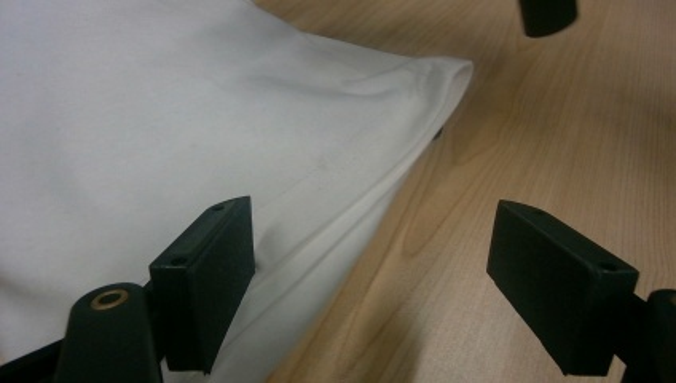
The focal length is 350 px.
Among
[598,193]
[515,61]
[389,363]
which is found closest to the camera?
[389,363]

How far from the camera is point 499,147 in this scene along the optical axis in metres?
0.178

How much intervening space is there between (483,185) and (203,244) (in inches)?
5.29

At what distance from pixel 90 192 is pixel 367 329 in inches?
4.16

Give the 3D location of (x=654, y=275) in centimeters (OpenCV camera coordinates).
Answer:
(13.5, 3.5, 14.7)

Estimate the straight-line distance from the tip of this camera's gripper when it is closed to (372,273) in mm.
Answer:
29

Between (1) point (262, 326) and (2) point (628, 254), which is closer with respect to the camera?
(1) point (262, 326)

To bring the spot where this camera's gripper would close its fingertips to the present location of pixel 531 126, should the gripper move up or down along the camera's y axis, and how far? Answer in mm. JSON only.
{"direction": "up", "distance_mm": 44}

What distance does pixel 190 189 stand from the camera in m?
0.105

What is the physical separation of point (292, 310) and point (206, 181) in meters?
0.047

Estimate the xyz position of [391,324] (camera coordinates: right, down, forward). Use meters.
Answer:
(0.019, 0.046, 0.120)

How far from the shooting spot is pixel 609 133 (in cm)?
19.8

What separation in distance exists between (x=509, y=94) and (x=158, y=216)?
19.8cm

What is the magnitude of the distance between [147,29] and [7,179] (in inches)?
3.44

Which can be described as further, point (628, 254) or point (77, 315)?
point (628, 254)

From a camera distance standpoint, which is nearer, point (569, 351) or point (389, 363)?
point (569, 351)

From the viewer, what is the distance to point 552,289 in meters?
0.070

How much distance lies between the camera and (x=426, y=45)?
0.736 ft

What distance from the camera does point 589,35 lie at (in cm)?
26.2

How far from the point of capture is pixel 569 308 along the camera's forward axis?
0.065 meters

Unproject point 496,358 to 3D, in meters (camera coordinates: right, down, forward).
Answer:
(0.055, 0.057, 0.119)

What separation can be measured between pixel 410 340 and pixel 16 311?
11.6cm

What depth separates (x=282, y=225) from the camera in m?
0.103

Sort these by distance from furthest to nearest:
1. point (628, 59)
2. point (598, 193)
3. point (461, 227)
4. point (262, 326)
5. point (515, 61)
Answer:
point (628, 59), point (515, 61), point (598, 193), point (461, 227), point (262, 326)

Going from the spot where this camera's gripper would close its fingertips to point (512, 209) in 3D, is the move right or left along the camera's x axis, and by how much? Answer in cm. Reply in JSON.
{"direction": "right", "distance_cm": 3.1}

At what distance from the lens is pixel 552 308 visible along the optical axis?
70mm

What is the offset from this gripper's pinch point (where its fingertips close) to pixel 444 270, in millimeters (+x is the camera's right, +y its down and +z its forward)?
(32, 23, 21)
